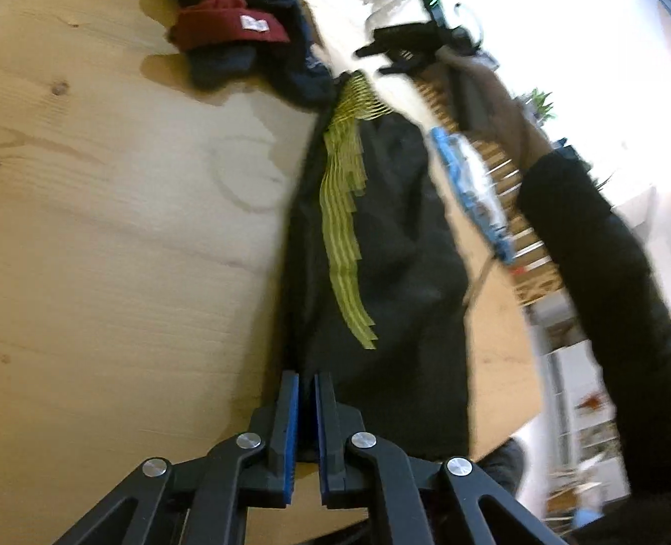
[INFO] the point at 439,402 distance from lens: 0.21m
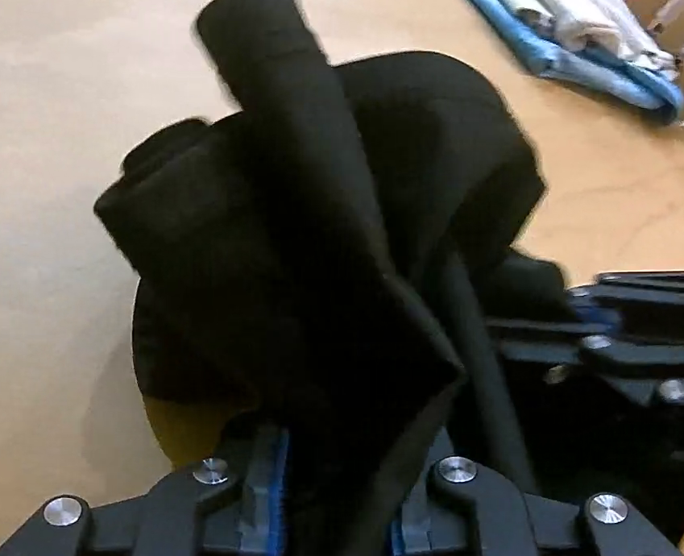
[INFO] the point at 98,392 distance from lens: 0.11m
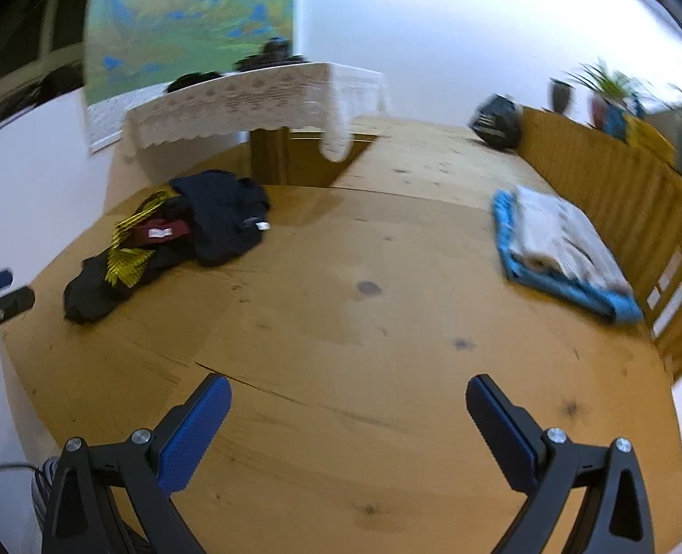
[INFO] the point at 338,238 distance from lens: 0.45m
